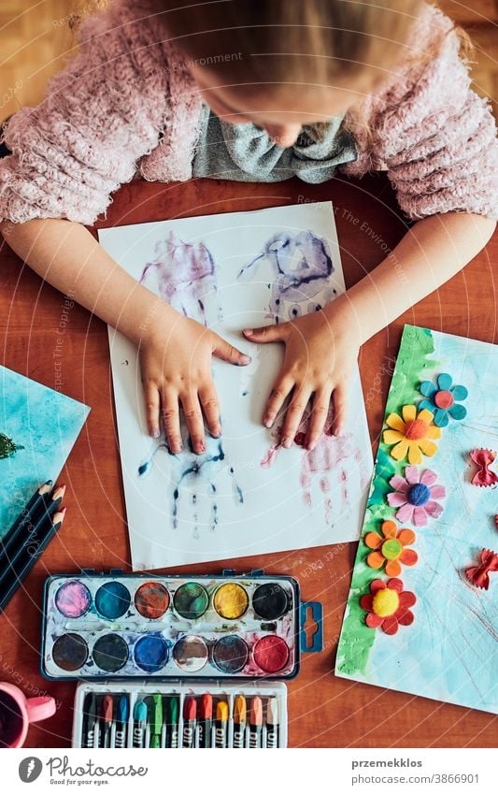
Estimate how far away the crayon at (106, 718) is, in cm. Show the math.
Opposite edges: (108, 694), (106, 748)
Physical size ≈ 4.3 cm
Size in pixels = sqrt((108 - 106)^2 + (748 - 694)^2) = 54 px
Focal length ≈ 690 px
Distance from the camera = focal length * physical size / size in pixels = 690 * 4.3 / 54 = 54.9 cm
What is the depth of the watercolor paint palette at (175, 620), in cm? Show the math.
Opposite edges: (41, 626), (310, 626)
Physical size ≈ 22.4 cm
Size in pixels = 310 - 41 = 269 px
Distance from the camera = focal length * physical size / size in pixels = 690 * 22.4 / 269 = 57.5 cm
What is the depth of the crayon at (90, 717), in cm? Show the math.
Opposite edges: (92, 692), (87, 747)
Physical size ≈ 4.5 cm
Size in pixels = sqrt((92 - 87)^2 + (747 - 692)^2) = 55 px
Distance from the camera = focal length * physical size / size in pixels = 690 * 4.5 / 55 = 56.5 cm
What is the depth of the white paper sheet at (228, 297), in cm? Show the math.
Opposite edges: (216, 215), (258, 556)
Physical size ≈ 30.7 cm
Size in pixels = sqrt((258 - 216)^2 + (556 - 215)^2) = 344 px
Distance from the camera = focal length * physical size / size in pixels = 690 * 30.7 / 344 = 61.6 cm
